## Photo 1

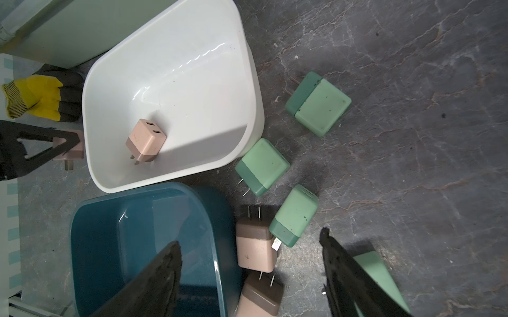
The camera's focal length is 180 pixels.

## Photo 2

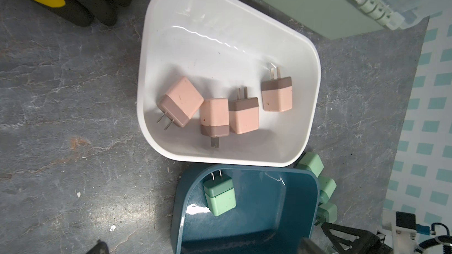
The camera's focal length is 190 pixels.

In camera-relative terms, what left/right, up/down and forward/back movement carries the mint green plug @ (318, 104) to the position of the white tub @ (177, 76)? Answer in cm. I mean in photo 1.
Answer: 17.2 cm to the left, then 6.5 cm up, then 9.9 cm forward.
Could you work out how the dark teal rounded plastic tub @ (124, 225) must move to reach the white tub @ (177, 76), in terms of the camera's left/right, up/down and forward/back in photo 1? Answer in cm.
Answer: 10.7 cm to the right, then 22.3 cm up, then 4.0 cm back.
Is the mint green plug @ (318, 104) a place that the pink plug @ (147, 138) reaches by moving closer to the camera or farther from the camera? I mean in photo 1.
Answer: Closer.
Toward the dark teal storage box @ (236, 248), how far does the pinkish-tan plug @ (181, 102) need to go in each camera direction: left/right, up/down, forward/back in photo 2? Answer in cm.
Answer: 8.6 cm to the right, then 21.4 cm down, then 9.9 cm forward.
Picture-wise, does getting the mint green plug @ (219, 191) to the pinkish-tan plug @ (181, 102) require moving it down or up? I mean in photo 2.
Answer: Up.
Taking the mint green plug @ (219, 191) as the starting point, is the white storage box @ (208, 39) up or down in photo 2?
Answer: Up.
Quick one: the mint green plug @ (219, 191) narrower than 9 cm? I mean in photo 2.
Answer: Yes.
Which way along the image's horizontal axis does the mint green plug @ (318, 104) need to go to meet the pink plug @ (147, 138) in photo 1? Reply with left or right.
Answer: Left.
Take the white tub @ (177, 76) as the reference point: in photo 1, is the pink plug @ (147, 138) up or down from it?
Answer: Down.
